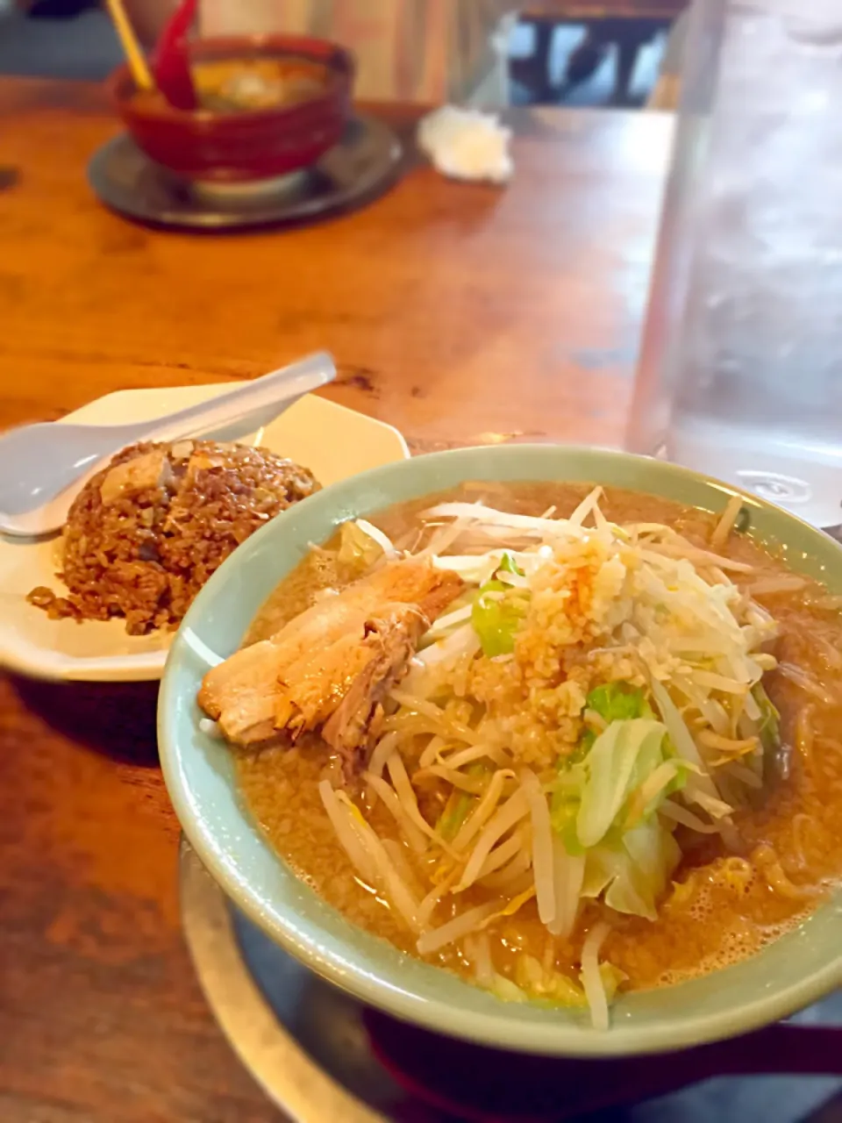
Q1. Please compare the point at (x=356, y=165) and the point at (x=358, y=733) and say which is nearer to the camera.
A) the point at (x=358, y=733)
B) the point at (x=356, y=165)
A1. A)

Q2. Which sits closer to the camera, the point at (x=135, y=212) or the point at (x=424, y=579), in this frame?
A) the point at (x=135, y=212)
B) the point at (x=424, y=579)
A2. B)

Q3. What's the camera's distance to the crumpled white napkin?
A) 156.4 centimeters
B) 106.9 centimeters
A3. B)

